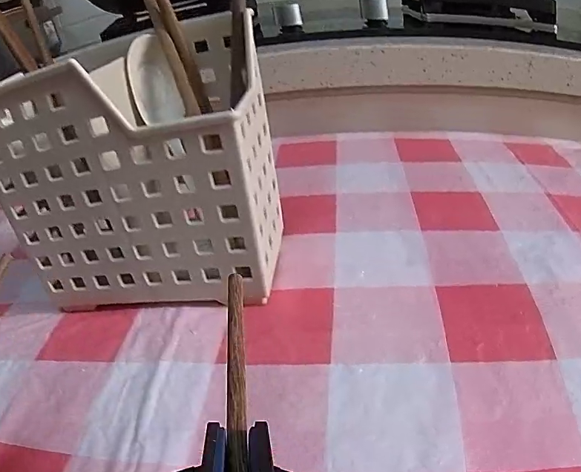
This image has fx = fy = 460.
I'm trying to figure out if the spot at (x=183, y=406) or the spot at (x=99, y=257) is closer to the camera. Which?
It looks like the spot at (x=183, y=406) is nearer.
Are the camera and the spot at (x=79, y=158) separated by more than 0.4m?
no
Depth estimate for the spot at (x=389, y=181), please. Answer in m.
0.363m from the camera.
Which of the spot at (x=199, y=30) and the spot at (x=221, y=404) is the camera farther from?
Probably the spot at (x=199, y=30).
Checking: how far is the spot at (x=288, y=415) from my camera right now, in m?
It's roughly 0.184m from the lens.
